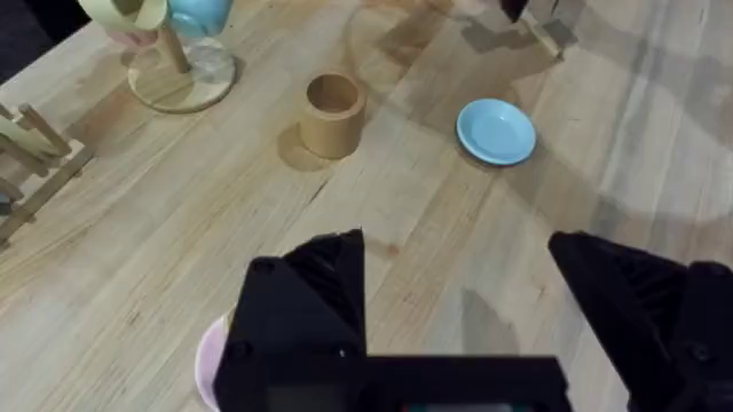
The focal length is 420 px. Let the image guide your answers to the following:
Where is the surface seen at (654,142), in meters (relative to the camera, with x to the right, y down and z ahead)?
(0.306, -0.071, 0.438)

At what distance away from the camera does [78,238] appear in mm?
335

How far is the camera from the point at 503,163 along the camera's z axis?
396 mm

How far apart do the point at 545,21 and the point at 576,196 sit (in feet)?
0.809

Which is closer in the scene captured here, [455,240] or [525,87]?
[455,240]

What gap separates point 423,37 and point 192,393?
1.380 ft

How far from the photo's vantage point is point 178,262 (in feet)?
1.096

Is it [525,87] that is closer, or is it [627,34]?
[525,87]

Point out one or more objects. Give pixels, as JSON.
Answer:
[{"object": "pink plate", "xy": [211, 365]}]

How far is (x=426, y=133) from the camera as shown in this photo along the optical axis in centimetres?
41.6

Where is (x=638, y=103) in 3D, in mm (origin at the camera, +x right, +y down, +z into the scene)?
(304, -118, 461)

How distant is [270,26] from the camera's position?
1.519 ft

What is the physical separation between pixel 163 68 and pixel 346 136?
0.202 metres

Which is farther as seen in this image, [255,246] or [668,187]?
[668,187]

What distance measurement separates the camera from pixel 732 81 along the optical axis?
1.609ft

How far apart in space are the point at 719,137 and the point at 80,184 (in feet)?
2.081

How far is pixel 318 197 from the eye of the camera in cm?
37.2

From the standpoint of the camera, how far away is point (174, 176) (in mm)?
368
